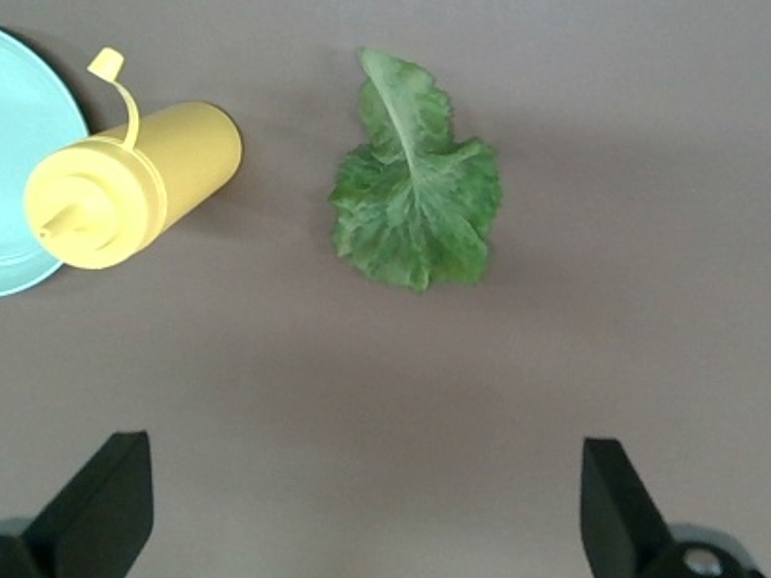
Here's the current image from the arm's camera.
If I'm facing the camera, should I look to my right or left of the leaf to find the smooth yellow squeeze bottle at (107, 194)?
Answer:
right
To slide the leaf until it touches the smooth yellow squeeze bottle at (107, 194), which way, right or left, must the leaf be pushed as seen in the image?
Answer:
left
